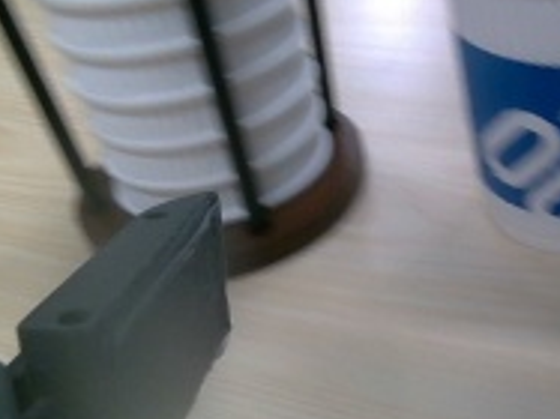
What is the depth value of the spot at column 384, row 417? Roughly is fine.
0.16m or so.

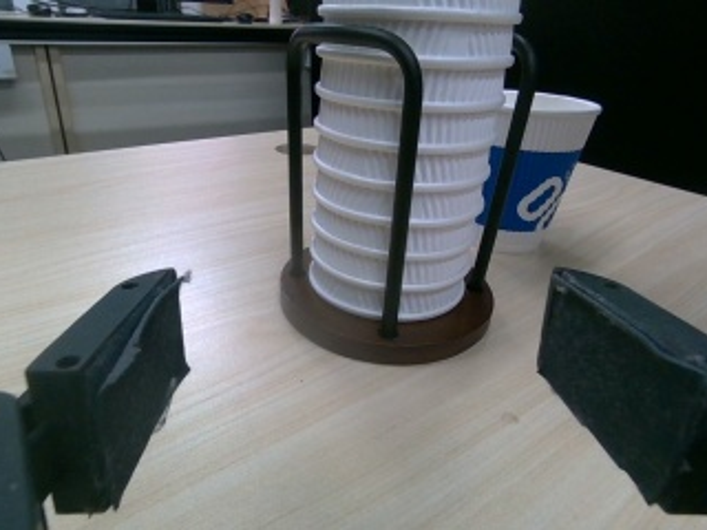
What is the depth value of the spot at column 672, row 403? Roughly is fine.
0.07m or so.

